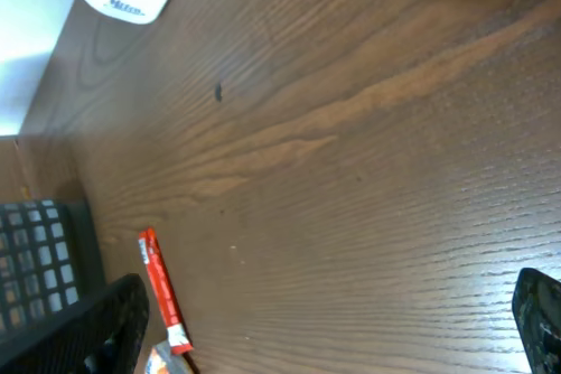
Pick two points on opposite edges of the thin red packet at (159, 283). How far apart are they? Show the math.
Physical size: about 15.6 cm
Edges: (143, 232), (182, 352)
Apparent size = sqrt((182 - 143)^2 + (352 - 232)^2) = 126 px
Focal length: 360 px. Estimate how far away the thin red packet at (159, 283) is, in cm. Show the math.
Depth = focal length * physical size / apparent size = 360 * 15.6 / 126 = 44.6 cm
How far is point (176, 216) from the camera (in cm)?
41.1
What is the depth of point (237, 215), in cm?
33.4
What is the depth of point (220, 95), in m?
0.32
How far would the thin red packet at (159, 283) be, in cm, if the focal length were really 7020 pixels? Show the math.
Depth = focal length * physical size / apparent size = 7020 * 15.6 / 126 = 869.1 cm
